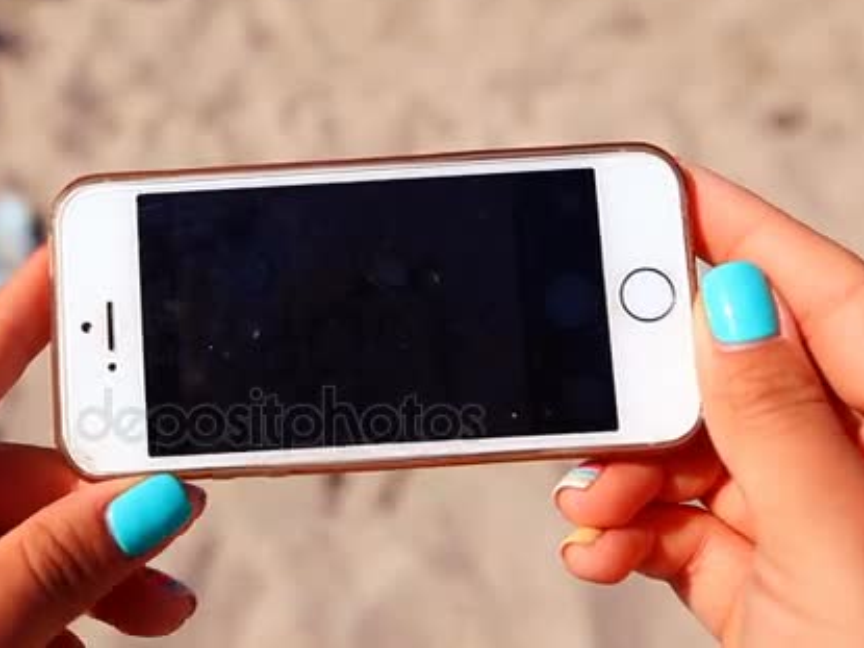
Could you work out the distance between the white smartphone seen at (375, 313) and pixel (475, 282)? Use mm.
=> I'd say 21 millimeters.
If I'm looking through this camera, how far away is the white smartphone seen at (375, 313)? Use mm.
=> 348 millimeters, roughly.
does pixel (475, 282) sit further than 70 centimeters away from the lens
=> no
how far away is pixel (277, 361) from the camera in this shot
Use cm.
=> It's 34.6 centimeters away.
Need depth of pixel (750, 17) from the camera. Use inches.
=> Pixel (750, 17) sits about 20.4 inches away.
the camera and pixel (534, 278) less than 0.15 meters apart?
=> no
